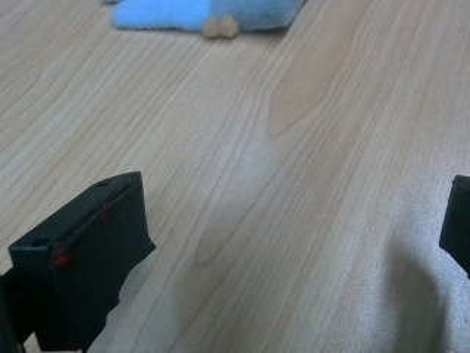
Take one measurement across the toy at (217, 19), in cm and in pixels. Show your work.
True span ≈ 10.0 cm
Edge pixels: (113, 19), (293, 19)
Span in the image = 293 - 113 = 180 px
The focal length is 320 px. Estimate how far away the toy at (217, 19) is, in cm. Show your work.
Depth = focal length * true span / span in the image = 320 * 10.0 / 180 = 17.8 cm
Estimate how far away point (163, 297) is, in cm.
10.5
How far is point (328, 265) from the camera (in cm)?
10.6
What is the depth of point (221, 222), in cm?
11.6
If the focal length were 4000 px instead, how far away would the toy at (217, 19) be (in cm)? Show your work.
Depth = focal length * true span / span in the image = 4000 * 10.0 / 180 = 222.2 cm
